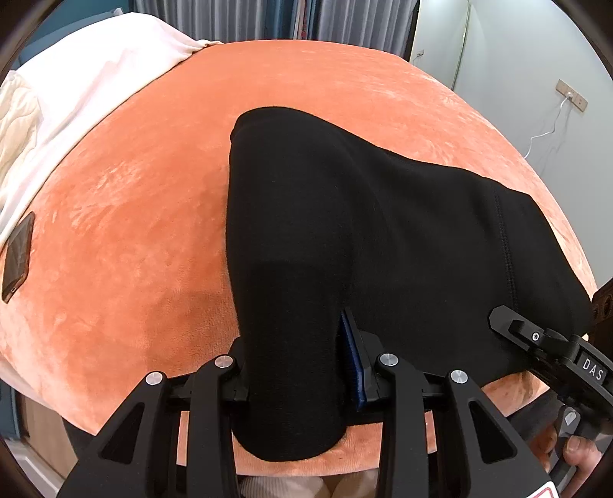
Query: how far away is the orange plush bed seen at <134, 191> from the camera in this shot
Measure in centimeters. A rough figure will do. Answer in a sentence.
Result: From where the picture was taken, the orange plush bed seen at <134, 191> is about 23 cm away.
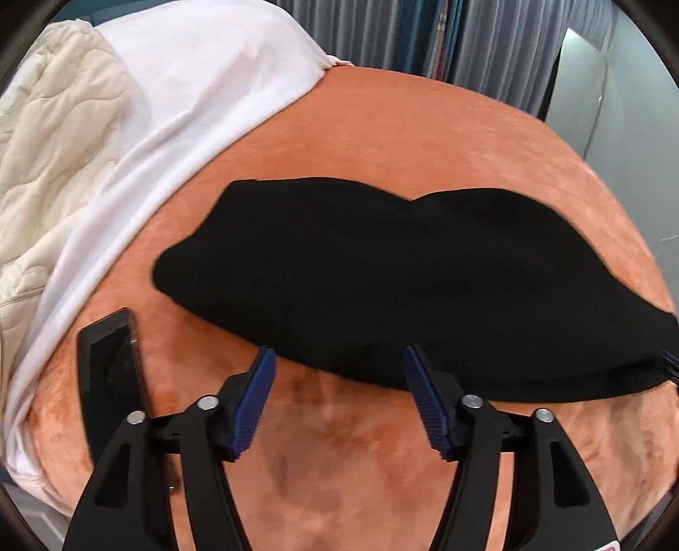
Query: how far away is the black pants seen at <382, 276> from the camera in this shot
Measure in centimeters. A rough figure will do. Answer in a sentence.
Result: From where the picture was taken, the black pants seen at <382, 276> is about 23 cm away.
